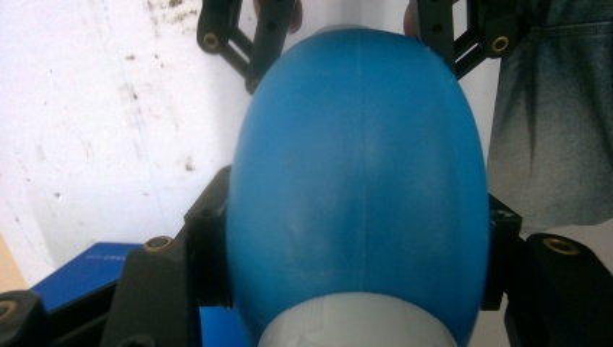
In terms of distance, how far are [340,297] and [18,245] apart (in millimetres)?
451

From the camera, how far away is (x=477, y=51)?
0.110 m

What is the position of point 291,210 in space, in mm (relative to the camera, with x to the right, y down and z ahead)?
(-3, 8, 66)

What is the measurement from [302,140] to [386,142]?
0.057 ft

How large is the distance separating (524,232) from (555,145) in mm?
106

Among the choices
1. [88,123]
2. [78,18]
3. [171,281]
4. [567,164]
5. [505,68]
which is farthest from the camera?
[505,68]

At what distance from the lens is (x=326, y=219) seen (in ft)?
0.212

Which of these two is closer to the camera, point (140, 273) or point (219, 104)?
point (140, 273)

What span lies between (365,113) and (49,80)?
1.076ft

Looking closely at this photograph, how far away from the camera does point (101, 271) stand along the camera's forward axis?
287 mm

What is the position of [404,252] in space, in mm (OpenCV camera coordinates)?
(20, 16, 64)

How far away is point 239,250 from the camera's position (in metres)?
0.071

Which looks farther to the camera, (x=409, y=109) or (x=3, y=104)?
(x=3, y=104)

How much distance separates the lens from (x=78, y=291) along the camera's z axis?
0.264 meters

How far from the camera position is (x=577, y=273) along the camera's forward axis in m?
0.063

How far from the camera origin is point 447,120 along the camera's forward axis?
0.067 m

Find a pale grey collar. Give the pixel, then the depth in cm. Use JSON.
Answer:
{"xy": [362, 321], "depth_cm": 5.5}

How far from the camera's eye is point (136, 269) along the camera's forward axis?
6.5 cm
